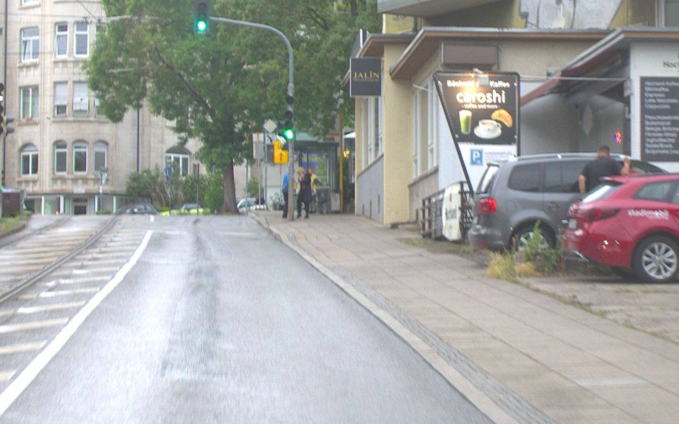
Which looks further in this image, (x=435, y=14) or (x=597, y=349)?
(x=435, y=14)

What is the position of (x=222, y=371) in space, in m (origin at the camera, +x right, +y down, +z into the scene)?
(-0.86, 1.17, 13.58)

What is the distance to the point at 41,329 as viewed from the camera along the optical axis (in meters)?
16.3

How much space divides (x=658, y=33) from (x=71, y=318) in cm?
1793

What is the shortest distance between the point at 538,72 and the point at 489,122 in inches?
321

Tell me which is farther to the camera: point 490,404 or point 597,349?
point 597,349

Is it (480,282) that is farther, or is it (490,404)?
(480,282)

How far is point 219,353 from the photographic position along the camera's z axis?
48.8ft

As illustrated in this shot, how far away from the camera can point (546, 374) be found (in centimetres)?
1377

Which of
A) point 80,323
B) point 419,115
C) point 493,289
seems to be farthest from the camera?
point 419,115

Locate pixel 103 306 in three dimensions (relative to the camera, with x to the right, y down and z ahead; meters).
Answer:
(-2.46, 0.98, 19.28)

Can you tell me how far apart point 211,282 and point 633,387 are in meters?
11.6

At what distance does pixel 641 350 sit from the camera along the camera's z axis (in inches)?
601

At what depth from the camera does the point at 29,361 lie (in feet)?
45.4

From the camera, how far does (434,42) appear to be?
41.8 m

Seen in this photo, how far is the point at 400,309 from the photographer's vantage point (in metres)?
19.8

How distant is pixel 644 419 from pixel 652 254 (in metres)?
12.7

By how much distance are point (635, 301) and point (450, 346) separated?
474 centimetres

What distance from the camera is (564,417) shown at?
1134 centimetres

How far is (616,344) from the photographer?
1593cm

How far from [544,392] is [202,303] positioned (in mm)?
7615

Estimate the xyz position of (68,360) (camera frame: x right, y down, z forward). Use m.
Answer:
(-2.06, 1.12, 14.02)

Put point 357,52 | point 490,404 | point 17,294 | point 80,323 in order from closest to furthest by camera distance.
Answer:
point 490,404, point 80,323, point 17,294, point 357,52
